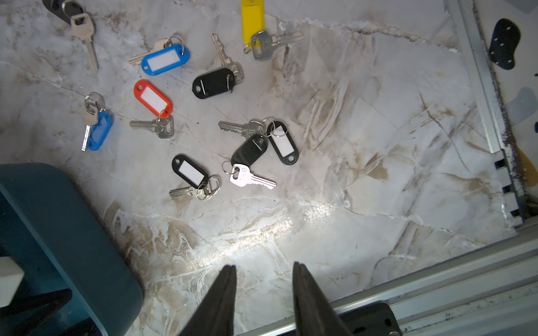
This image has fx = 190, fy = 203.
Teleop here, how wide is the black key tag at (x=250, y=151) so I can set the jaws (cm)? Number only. 2.2
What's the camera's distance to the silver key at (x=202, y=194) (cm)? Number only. 22.4
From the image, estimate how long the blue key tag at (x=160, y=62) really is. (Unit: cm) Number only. 4.9
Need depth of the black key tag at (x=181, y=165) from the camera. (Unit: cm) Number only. 21.8
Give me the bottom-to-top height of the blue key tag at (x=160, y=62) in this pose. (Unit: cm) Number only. 1.8
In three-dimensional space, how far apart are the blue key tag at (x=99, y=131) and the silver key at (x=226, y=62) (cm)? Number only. 16.7
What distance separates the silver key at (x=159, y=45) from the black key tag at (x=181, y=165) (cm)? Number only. 12.1
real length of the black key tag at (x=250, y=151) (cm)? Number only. 4.1
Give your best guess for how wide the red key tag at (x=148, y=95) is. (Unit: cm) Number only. 2.2
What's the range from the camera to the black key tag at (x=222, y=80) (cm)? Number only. 19.7
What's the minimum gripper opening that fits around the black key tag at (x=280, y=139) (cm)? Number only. 2.2
